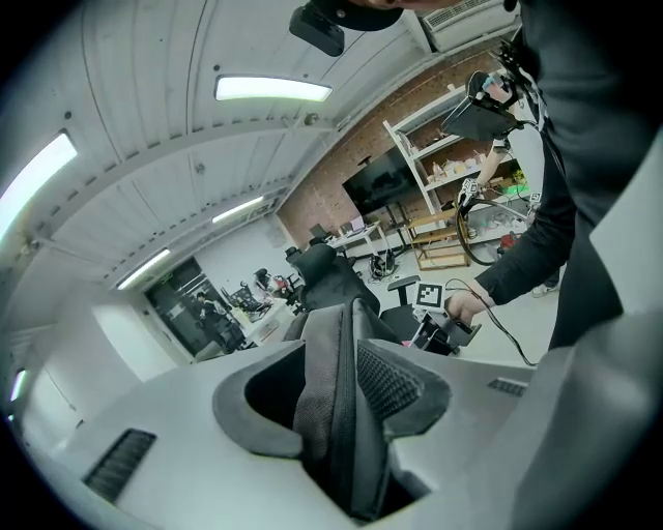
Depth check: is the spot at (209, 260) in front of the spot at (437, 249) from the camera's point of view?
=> No.
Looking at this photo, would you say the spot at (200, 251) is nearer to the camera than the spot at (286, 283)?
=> No.
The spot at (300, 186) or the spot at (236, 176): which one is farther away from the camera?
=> The spot at (300, 186).
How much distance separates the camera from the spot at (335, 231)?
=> 4.12m.
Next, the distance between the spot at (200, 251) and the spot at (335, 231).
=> 4.03m.
